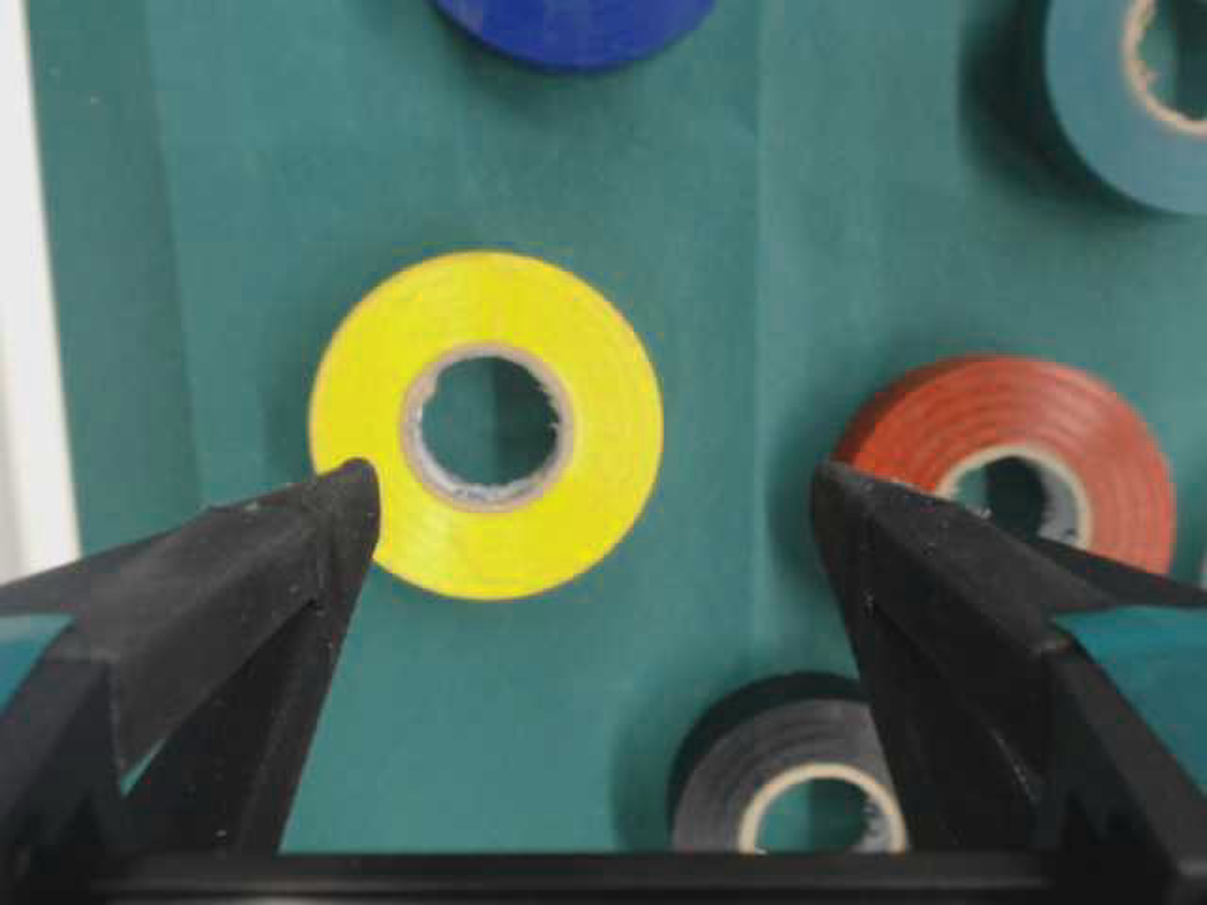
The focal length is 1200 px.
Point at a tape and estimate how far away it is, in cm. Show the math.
Position in the image: (476, 542)
Opposite edges: (394, 278), (585, 570)
Size in the image = sqrt((585 - 394)**2 + (570 - 278)**2) = 349 px
Actual size ~ 7.4 cm
Depth = focal length * actual size / size in the image = 1200 * 7.4 / 349 = 25.4 cm
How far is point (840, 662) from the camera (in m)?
0.283
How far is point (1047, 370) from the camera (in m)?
0.257
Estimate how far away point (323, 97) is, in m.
0.263
